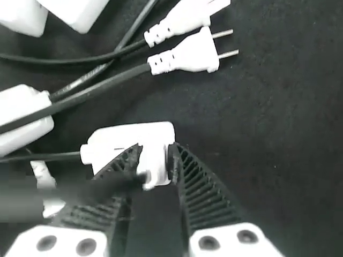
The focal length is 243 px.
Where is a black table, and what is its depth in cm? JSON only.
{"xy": [278, 107], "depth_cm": 12.7}
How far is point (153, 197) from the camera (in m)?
0.14
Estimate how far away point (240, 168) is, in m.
0.13
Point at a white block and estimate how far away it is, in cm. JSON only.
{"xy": [120, 143], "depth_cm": 13.3}
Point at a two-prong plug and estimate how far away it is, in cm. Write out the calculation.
Pixel: (185, 58)
Endpoints: (182, 40), (200, 71)
Size in pixels = √((200 - 182)² + (71 - 40)²) = 36 px
Real size ≈ 1.8 cm
Depth = focal length × real size / size in pixels = 243 × 1.8 / 36 = 12.2 cm
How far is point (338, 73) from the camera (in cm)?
12.2
